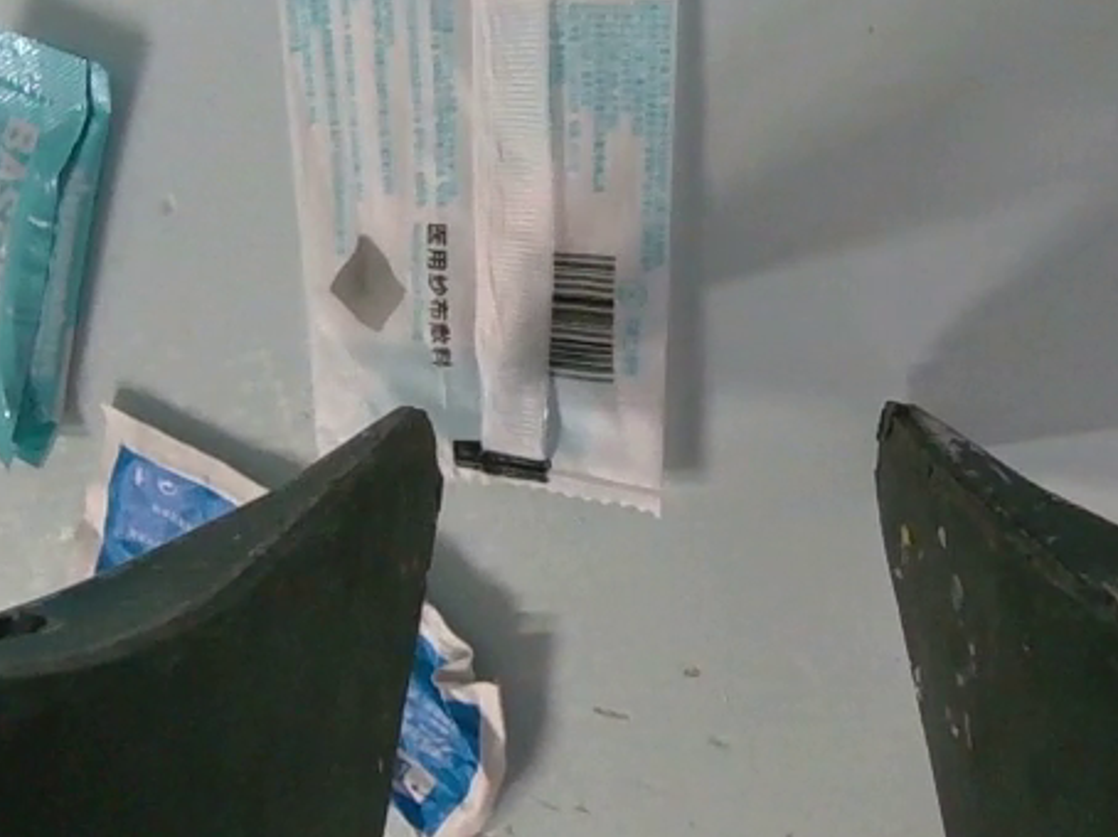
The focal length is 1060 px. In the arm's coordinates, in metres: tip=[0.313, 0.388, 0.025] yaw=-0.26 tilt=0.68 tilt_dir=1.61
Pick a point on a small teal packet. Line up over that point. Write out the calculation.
Small teal packet: at (45, 104)
Spot straight below the gripper: (669, 403)
Offset right in the picture ≈ -0.101 m
Offset up in the picture ≈ 0.044 m
Picture right, in the arm's axes = (cos(yaw), sin(yaw)) = (cos(-0.26), sin(-0.26)) = (0.966, -0.257)
Picture up, in the arm's axes = (-sin(yaw), cos(yaw)) = (0.257, 0.966)
Move = offset right · picture right + offset up · picture up = -0.101 · (0.966, -0.257) + 0.044 · (0.257, 0.966) = (-0.086, 0.068) m
Target = tip + move = (0.313, 0.388) + (-0.086, 0.068) = (0.227, 0.456) m
Length of the move = √((-0.086)² + 0.068²) = 0.110 m
Already lined up (within 0.02 m)? 0.110 ≥ 0.02, so no
